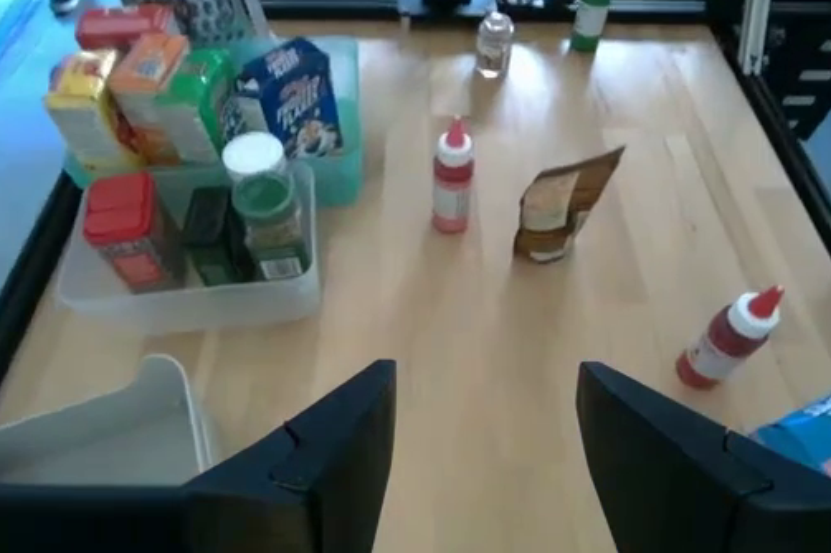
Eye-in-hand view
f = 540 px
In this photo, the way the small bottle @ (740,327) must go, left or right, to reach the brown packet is left.
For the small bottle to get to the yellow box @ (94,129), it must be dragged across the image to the left.
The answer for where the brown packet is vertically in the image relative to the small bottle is up.
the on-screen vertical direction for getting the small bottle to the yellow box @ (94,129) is up
